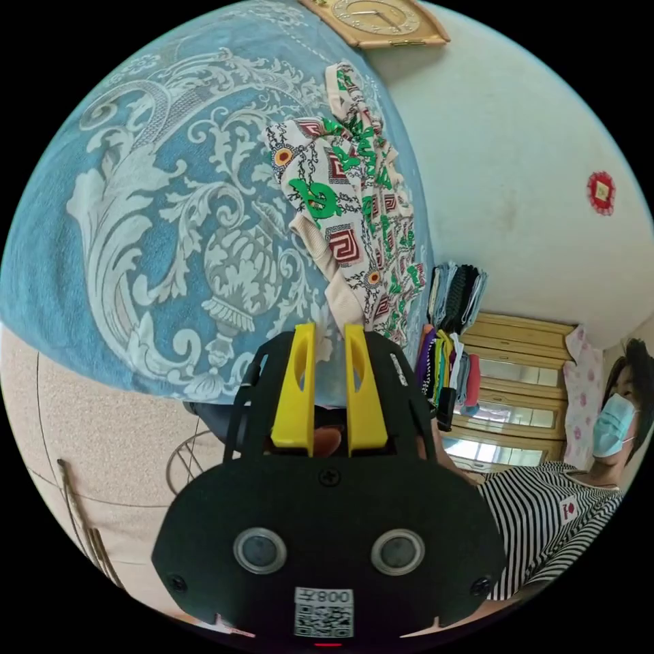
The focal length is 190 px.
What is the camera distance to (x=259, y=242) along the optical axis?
0.405ft

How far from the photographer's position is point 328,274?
18.6cm

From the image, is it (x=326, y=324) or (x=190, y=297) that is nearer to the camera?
(x=190, y=297)

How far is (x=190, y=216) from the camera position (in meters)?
0.079

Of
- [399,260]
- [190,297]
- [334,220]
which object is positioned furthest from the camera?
[399,260]

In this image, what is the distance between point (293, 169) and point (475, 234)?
1.115m

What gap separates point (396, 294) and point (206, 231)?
0.395 metres

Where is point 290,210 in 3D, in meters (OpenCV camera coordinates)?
(-0.033, -0.104, 0.142)

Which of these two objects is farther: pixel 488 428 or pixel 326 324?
pixel 488 428

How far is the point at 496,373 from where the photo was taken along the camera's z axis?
3.952 ft

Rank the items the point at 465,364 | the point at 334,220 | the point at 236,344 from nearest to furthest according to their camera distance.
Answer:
the point at 236,344, the point at 334,220, the point at 465,364

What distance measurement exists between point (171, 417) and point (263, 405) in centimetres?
64.2

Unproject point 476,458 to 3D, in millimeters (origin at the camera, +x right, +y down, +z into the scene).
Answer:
(1276, 1092, 1126)

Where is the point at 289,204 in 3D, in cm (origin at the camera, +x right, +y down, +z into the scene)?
(-3.4, -11.0, 14.0)

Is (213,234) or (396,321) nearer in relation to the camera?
(213,234)

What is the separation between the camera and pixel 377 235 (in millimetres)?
280

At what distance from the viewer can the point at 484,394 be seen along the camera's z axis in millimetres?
1203

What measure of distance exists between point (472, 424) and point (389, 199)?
1714mm

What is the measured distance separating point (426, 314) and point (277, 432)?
1.107 meters

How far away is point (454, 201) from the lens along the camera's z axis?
650 millimetres

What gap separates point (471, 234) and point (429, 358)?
724 millimetres

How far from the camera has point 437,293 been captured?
0.979m

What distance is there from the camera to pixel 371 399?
7.5 centimetres
